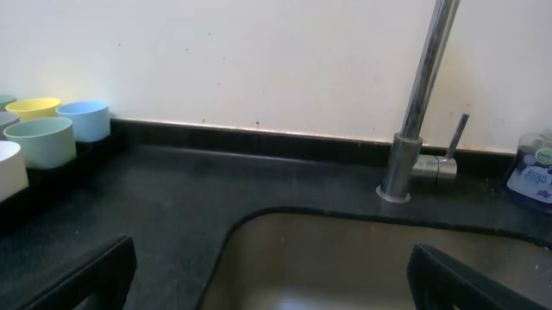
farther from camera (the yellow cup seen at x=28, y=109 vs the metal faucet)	the yellow cup
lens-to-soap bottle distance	39 centimeters
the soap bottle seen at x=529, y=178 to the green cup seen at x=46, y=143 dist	66 centimeters
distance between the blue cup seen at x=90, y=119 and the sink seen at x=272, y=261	36 centimeters
